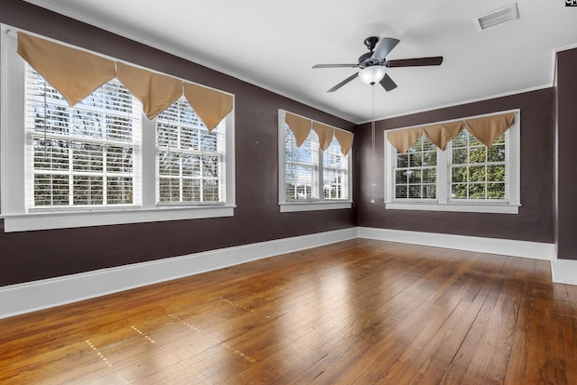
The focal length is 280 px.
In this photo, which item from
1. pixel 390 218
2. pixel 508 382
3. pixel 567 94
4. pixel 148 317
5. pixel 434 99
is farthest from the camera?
pixel 390 218

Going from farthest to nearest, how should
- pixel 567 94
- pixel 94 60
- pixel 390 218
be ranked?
pixel 390 218 → pixel 567 94 → pixel 94 60

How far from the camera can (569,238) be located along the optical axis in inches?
129

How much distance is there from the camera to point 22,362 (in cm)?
173

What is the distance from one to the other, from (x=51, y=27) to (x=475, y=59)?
4.73 m

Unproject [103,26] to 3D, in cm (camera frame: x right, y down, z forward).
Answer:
(-191, -172, 291)

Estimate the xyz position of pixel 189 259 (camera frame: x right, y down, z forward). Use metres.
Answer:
(-1.26, 0.86, 3.57)

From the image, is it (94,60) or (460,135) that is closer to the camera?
(94,60)

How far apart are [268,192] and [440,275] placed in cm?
272

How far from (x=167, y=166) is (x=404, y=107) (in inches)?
182

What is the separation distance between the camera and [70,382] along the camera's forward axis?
1544mm

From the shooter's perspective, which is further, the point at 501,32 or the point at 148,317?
the point at 501,32

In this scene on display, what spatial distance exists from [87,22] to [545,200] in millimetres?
6620

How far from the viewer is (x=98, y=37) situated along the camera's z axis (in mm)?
2887

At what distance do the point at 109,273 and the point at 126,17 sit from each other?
8.59 feet

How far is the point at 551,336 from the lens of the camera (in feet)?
6.64

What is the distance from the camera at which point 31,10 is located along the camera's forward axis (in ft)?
8.29

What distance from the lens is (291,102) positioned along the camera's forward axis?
503cm

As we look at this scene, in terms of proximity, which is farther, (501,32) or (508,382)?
(501,32)

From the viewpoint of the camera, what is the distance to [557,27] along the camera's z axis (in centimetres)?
291

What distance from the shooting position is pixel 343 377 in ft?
5.18

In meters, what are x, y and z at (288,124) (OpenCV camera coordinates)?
(0.01, -1.19, 4.87)

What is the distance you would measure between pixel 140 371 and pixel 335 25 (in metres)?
3.36
